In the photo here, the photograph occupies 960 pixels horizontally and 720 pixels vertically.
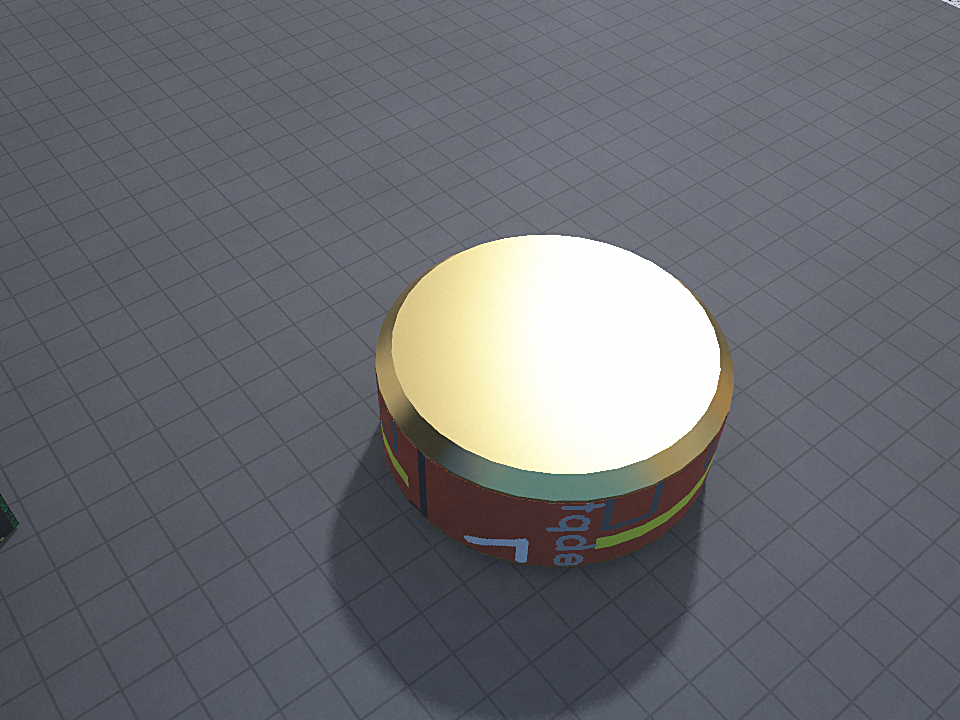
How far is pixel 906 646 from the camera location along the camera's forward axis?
0.207 m

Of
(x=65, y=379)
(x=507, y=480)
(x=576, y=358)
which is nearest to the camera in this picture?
(x=507, y=480)

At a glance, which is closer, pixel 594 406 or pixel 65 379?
pixel 594 406

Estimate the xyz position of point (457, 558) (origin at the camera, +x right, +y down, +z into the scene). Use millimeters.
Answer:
(-5, 47, 220)

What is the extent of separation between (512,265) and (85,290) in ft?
0.436

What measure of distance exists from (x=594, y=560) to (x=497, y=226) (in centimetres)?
12.8

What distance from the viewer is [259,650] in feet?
0.668

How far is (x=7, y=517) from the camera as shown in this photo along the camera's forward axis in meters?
0.219

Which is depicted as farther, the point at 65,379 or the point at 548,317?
the point at 65,379

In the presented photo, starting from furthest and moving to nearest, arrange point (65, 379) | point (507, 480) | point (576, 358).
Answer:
point (65, 379) > point (576, 358) > point (507, 480)

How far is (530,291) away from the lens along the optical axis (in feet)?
0.759

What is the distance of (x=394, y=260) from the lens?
0.291 metres

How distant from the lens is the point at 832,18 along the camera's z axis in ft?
1.318

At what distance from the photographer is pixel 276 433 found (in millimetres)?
244

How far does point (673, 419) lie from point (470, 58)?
0.725ft

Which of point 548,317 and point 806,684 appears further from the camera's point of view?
point 548,317

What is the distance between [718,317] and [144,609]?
17.4cm

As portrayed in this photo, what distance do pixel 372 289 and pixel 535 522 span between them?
0.354ft

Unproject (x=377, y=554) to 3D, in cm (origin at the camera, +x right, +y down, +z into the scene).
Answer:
(-2.4, 4.6, 22.0)

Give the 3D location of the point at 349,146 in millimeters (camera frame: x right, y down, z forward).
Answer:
(-46, -76, 332)

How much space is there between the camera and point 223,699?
0.196 m

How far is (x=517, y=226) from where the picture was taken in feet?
0.995

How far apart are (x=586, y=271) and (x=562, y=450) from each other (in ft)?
0.189
